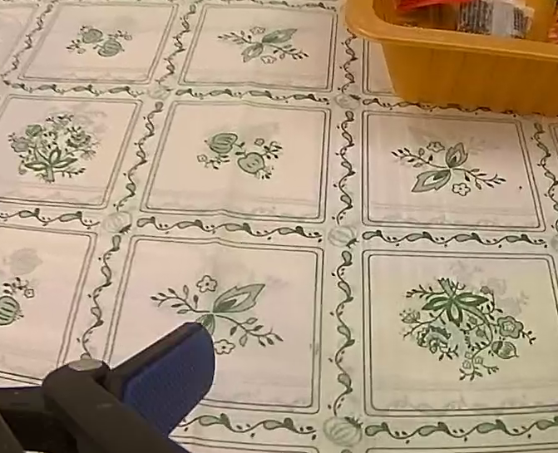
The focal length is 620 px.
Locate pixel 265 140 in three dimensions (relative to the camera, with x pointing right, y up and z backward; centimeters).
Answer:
(-0.7, 4.1, -29.7)

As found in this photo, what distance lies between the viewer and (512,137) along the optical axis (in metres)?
0.295

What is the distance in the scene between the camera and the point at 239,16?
0.359m

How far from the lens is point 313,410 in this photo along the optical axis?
0.216 meters

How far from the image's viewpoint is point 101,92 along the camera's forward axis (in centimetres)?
32.2

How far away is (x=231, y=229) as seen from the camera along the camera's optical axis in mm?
266

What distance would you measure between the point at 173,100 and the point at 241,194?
7.6 cm

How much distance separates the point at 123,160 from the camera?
0.955 feet

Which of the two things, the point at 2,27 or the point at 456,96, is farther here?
the point at 2,27

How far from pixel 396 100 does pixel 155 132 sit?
0.125 meters

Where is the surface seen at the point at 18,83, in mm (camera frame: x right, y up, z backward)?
(-152, 77, -328)

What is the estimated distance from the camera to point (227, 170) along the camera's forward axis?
286 millimetres

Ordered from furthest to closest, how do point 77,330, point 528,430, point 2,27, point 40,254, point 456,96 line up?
point 2,27, point 456,96, point 40,254, point 77,330, point 528,430

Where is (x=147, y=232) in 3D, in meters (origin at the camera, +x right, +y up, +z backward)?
(-0.057, -0.003, -0.265)

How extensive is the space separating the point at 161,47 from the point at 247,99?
70mm

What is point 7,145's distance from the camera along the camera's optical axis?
0.982 feet

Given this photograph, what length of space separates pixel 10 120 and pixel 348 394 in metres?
0.225

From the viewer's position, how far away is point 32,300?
0.806 feet

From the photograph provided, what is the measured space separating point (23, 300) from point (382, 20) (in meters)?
0.204

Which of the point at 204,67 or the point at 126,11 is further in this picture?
the point at 126,11

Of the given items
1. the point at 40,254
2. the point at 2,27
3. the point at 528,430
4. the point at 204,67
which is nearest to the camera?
the point at 528,430

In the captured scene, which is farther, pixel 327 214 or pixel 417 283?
pixel 327 214

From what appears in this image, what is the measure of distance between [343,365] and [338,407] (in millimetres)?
17
